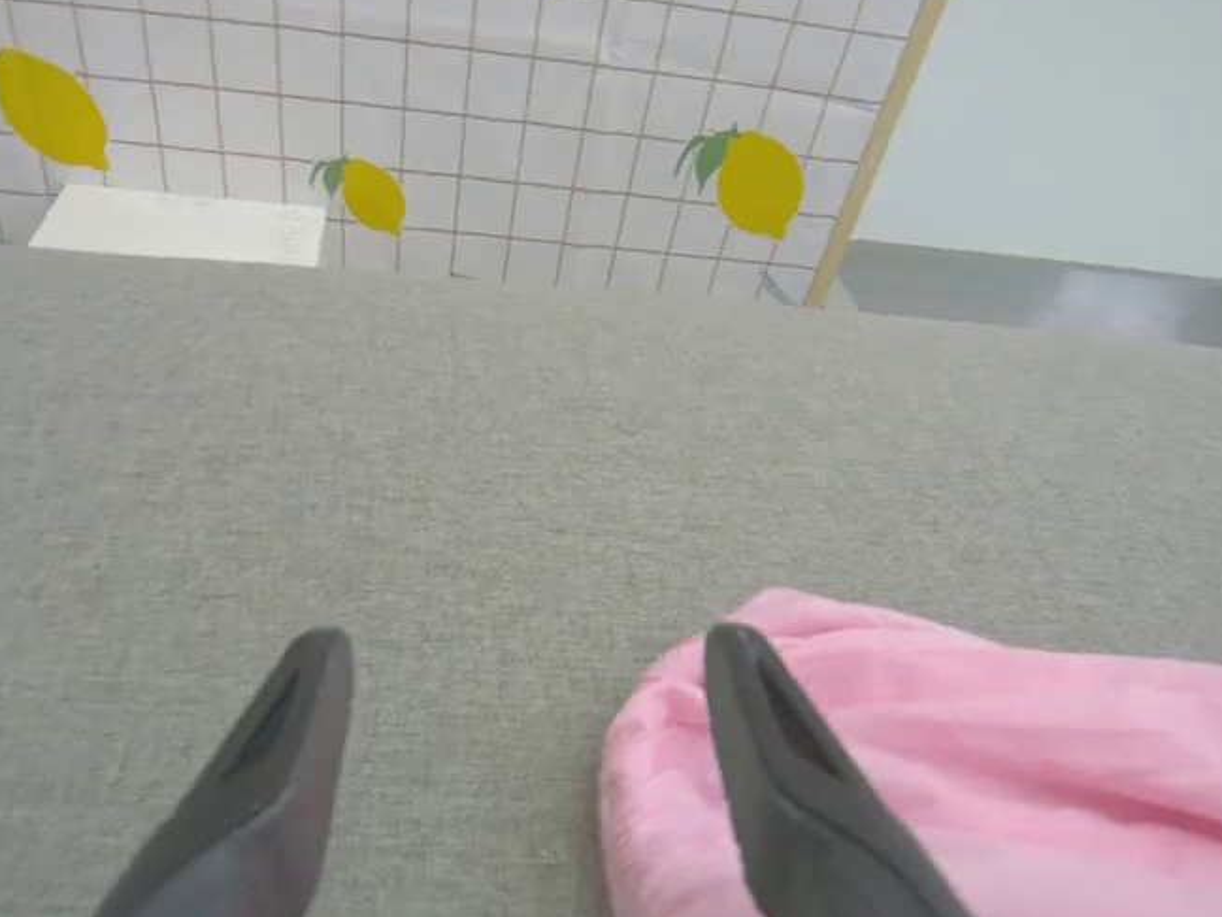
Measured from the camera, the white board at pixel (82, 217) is seventy-four centimetres away.
